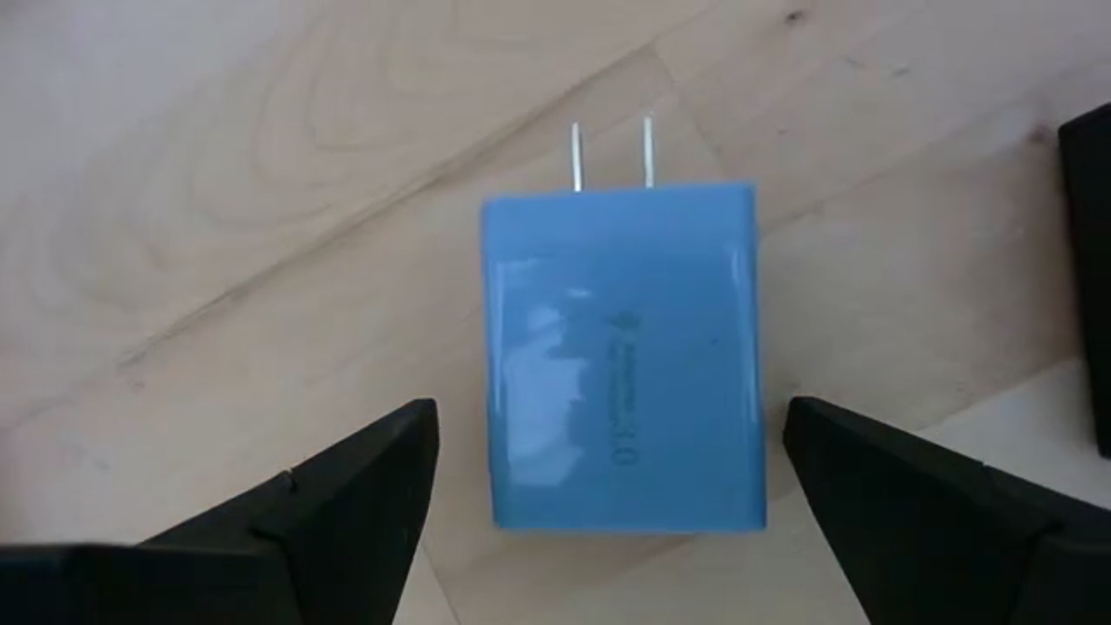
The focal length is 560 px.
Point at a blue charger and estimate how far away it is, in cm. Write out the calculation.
Position in the image: (618, 268)
Endpoints: (617, 189), (628, 531)
Size in pixels = √((628 − 617)² + (531 − 189)²) = 342 px
Real size ≈ 5.5 cm
Depth = focal length × real size / size in pixels = 560 × 5.5 / 342 = 9.0 cm
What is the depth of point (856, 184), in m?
0.112
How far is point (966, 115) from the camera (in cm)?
10.9
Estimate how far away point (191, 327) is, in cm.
13.0
